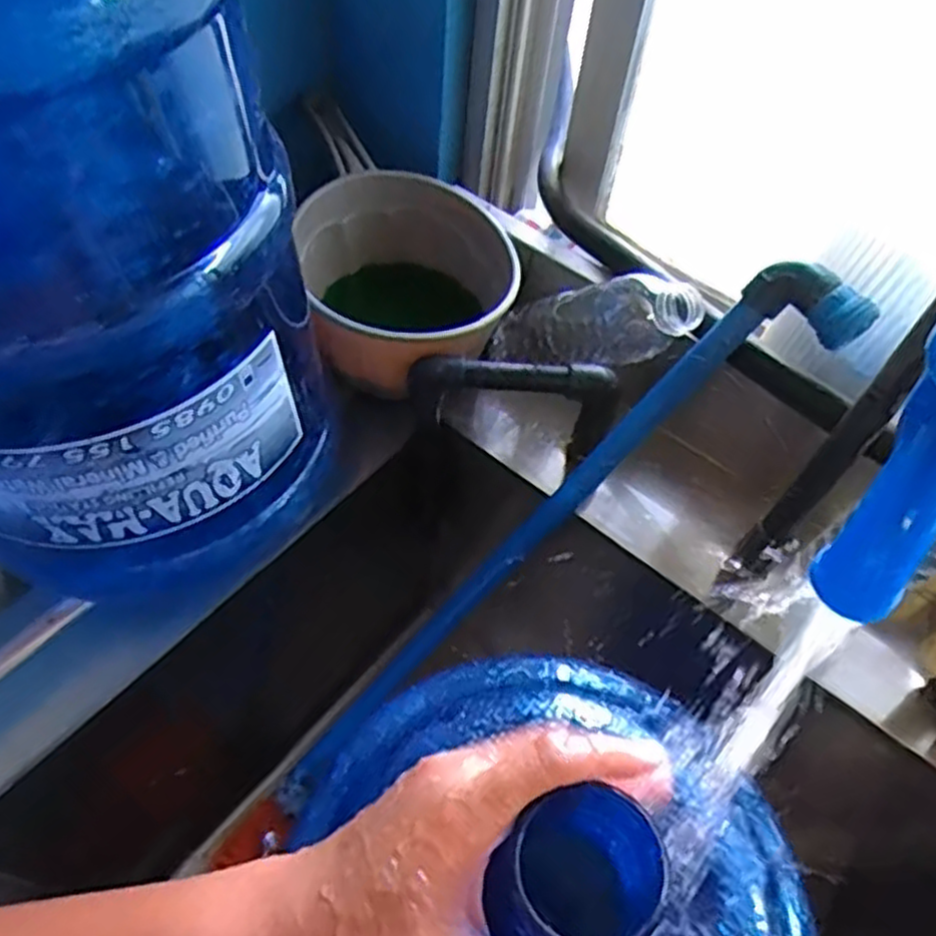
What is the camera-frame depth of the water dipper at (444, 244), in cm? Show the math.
Opposite edges: (300, 269), (521, 269)
Real span across the line of sight ≈ 17.7 cm
Span in the image = 521 − 300 = 221 px
Focal length ≈ 760 px
Distance from the camera = focal length × real span / span in the image = 760 × 17.7 / 221 = 60.9 cm
